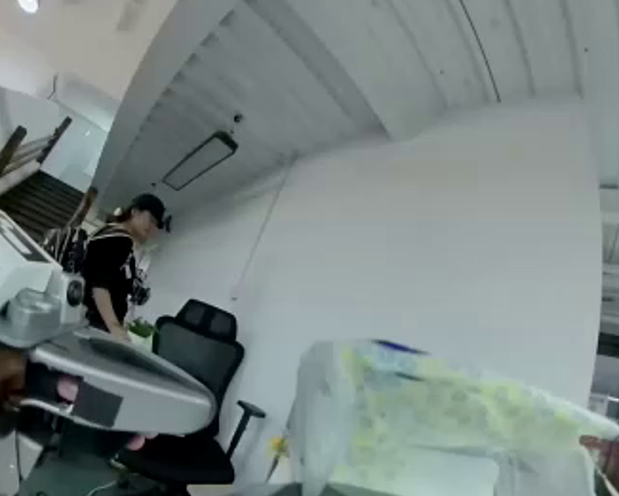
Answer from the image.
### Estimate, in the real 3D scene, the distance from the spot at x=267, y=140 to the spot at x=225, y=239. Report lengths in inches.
38.0

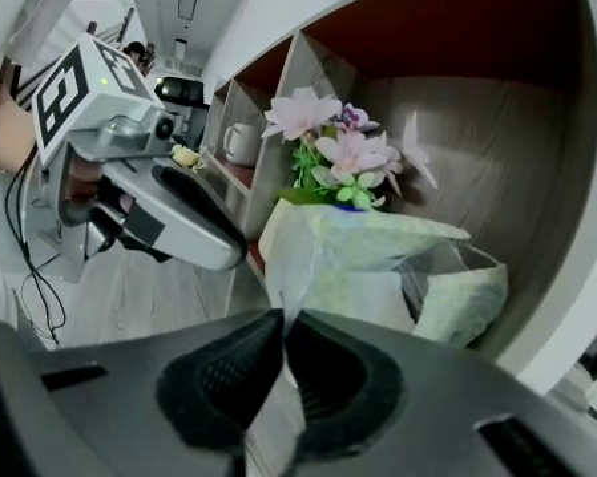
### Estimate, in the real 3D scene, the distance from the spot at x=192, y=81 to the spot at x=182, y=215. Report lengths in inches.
59.8

